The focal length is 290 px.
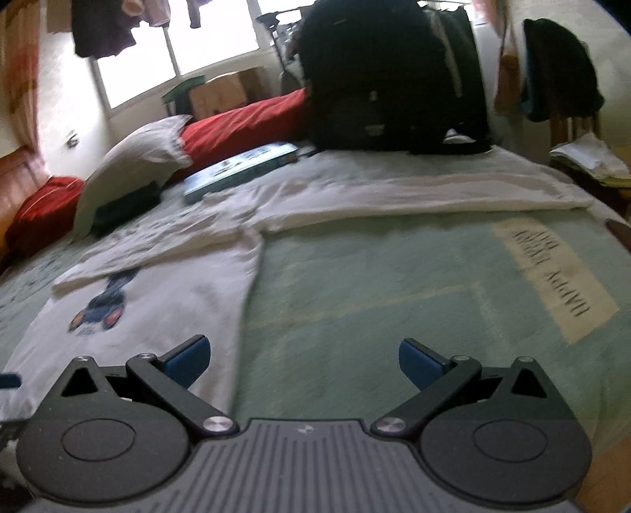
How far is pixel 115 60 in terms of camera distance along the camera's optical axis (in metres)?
1.759

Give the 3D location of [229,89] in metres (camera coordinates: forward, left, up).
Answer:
(1.580, 0.487, 1.157)

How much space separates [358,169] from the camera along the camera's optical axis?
1.539 ft

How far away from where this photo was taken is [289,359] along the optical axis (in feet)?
0.632

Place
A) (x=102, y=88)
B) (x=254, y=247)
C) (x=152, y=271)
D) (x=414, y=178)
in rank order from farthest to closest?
1. (x=102, y=88)
2. (x=414, y=178)
3. (x=152, y=271)
4. (x=254, y=247)

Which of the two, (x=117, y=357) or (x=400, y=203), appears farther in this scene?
(x=400, y=203)

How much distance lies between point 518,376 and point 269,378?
0.498ft

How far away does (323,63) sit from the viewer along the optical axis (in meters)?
0.541

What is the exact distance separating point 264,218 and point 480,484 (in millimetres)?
335

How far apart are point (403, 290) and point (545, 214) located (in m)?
0.223

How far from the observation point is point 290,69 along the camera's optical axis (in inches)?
66.39

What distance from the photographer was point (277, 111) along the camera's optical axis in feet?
2.548

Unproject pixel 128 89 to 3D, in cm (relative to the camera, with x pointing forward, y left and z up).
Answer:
(197.0, 164.2, 167.7)

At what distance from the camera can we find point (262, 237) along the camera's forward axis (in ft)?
1.076

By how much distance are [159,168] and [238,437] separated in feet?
2.593

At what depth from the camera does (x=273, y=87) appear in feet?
5.869

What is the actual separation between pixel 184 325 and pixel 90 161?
2.521m

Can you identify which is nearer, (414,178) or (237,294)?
(237,294)

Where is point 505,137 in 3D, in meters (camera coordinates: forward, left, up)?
(1.489, -1.351, 0.900)

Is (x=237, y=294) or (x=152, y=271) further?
(x=152, y=271)

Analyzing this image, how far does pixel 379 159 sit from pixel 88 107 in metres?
2.723

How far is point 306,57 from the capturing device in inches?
22.10

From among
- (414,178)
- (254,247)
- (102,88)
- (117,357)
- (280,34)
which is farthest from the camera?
(102,88)
